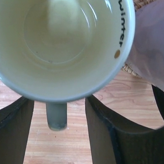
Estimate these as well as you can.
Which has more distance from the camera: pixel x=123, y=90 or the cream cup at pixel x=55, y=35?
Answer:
My answer is pixel x=123, y=90.
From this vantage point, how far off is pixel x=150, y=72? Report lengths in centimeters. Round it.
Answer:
13 centimeters, roughly.
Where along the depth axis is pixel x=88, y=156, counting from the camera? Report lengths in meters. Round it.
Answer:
That's 0.23 meters.
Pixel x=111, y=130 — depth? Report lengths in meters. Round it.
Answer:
About 0.07 meters.
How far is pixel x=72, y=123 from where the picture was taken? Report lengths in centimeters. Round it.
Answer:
Looks like 21 centimeters.
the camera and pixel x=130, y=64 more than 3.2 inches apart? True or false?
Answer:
true
